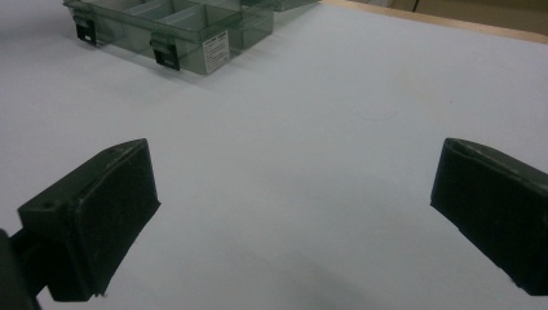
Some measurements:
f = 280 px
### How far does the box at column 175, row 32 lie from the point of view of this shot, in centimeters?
23.9 centimeters.

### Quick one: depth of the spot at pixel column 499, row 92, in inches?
9.7 inches.

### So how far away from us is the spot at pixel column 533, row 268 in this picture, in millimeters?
63 millimeters.

